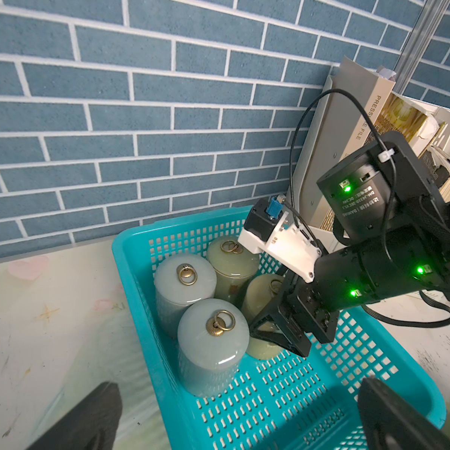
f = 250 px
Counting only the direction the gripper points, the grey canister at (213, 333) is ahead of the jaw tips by 137 mm.
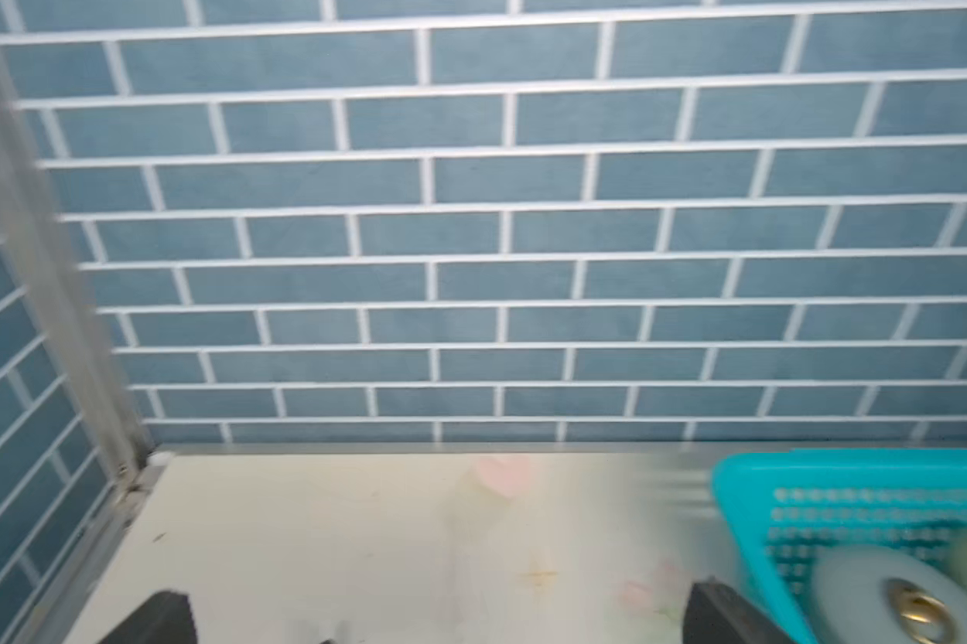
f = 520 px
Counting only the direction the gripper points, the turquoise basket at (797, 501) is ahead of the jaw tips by 176 mm.
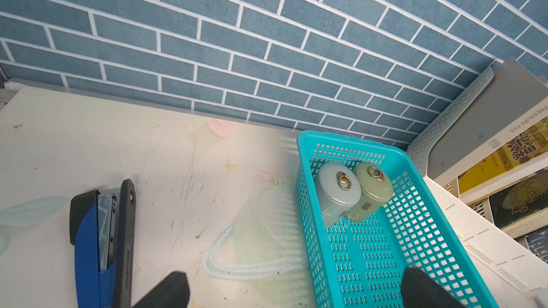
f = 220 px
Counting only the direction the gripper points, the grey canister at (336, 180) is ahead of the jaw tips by 239 mm.
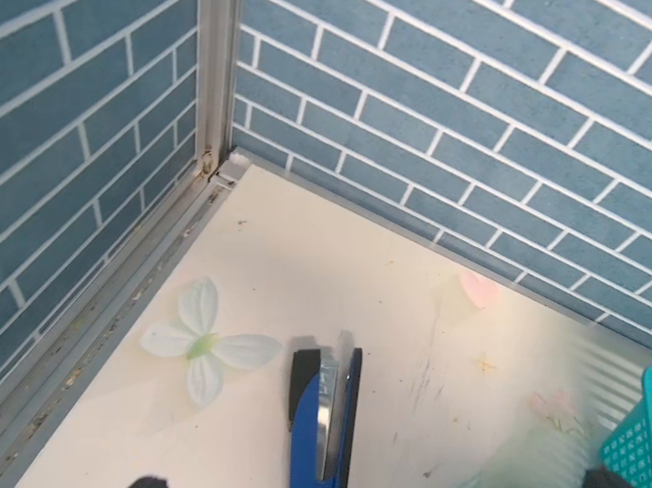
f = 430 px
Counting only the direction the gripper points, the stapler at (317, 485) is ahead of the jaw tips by 152 mm.
